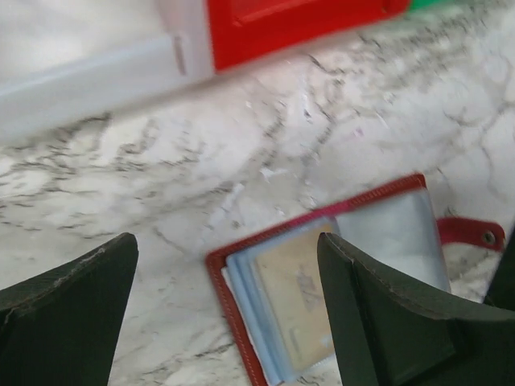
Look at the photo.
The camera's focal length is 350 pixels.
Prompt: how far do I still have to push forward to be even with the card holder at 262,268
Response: 2.3 centimetres

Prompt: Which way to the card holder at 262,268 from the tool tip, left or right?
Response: right

